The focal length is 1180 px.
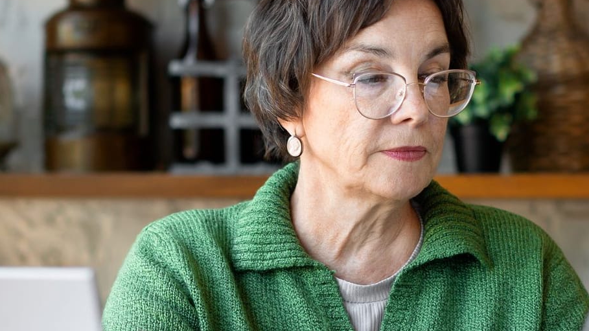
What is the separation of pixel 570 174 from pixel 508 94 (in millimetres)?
209

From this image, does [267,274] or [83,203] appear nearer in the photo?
[267,274]

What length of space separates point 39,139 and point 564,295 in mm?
1513

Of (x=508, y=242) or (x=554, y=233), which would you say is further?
(x=554, y=233)

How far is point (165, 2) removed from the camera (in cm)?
271

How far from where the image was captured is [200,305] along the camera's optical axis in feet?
4.71

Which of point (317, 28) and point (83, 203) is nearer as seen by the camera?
point (317, 28)

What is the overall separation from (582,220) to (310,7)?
140cm

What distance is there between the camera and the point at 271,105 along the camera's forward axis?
1.64 meters

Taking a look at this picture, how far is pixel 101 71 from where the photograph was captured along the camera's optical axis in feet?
8.20

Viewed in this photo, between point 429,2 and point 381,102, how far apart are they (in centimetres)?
17

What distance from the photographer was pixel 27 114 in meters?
2.70

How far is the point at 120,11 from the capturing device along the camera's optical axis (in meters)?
2.51

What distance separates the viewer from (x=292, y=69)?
5.16 feet

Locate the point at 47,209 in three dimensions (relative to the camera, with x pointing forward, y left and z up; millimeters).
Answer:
(2717, 570, -102)

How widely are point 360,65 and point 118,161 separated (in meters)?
1.06

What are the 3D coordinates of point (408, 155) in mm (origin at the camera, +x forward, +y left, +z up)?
(1489, -144, 12)

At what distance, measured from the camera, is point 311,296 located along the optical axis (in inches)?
59.1

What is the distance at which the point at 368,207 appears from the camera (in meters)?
1.55

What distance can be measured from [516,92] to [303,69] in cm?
102

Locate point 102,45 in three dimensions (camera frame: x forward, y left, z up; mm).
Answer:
(2484, 404, 251)
